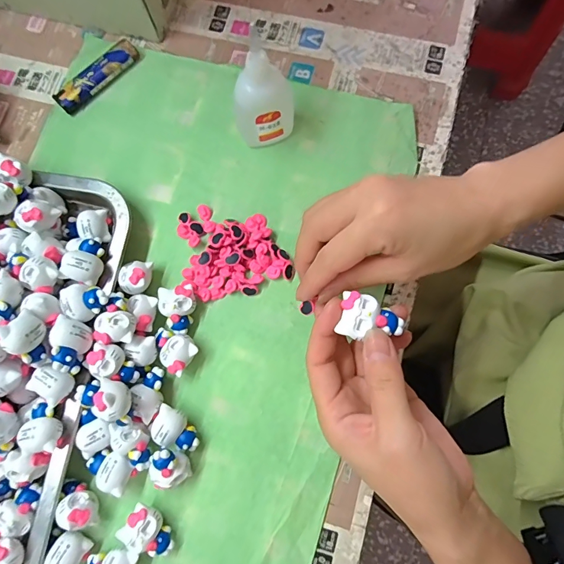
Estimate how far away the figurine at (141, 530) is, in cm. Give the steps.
Edge pixels: (115, 534), (171, 534)
Physical size ≈ 3.7 cm
Apparent size = 171 - 115 = 56 px
Focal length ≈ 380 px
Distance = focal length × physical size / apparent size = 380 × 3.7 / 56 = 25.1 cm
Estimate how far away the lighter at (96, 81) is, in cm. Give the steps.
Edge pixels: (60, 107), (133, 45)
Physical size ≈ 8.0 cm
Apparent size = √((133 - 60)² + (107 - 45)²) = 96 px
Distance = focal length × physical size / apparent size = 380 × 8.0 / 96 = 31.7 cm
